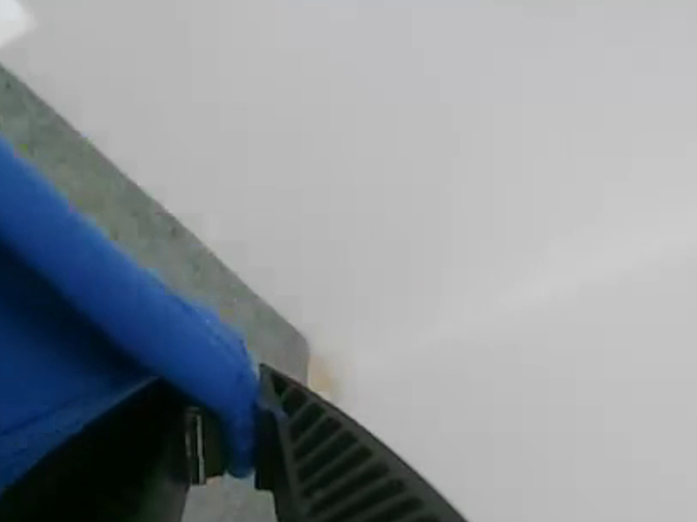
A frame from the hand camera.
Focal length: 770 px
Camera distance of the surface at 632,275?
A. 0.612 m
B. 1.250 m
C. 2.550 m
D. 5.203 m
A.
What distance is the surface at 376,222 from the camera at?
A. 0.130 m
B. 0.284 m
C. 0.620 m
C.
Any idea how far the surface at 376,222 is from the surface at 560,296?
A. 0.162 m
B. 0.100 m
A.
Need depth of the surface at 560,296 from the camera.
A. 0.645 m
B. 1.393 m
A.
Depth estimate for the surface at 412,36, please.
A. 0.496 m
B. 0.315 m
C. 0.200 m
A.
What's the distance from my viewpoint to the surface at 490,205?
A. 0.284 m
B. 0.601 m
B.
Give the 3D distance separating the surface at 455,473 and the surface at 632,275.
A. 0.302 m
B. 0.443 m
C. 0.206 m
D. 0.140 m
C.
